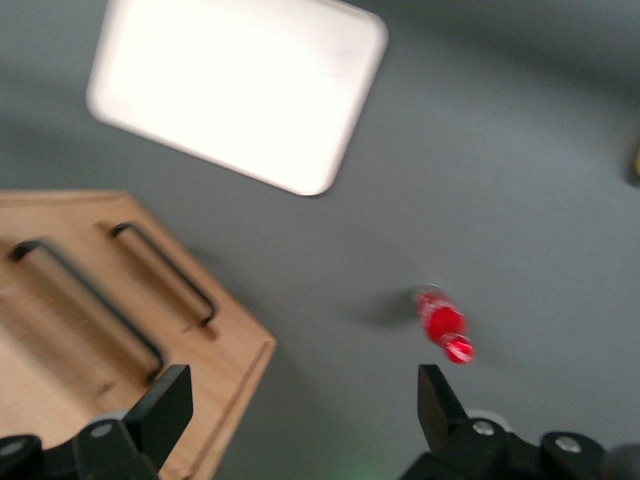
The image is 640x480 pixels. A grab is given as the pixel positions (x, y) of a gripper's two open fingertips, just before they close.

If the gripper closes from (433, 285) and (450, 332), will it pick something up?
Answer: No

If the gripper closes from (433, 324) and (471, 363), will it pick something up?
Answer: Yes

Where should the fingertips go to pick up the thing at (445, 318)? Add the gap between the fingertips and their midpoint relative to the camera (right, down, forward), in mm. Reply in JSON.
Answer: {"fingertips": [[435, 351], [469, 331]], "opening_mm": 46, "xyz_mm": [148, 117, 443]}

